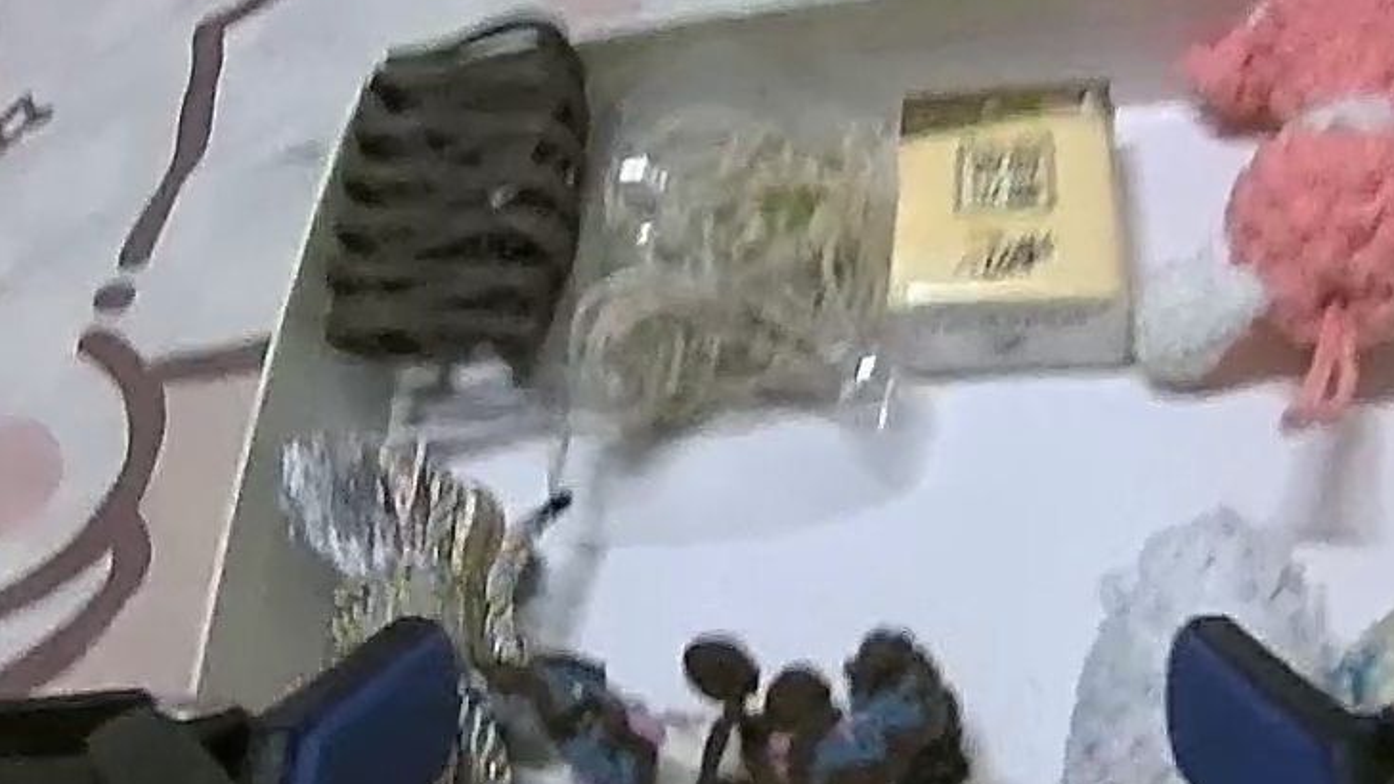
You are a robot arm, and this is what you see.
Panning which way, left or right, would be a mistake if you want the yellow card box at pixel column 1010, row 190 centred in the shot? Left.
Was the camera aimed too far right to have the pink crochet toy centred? No.
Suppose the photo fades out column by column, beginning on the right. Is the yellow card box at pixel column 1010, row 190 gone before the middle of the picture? Yes.
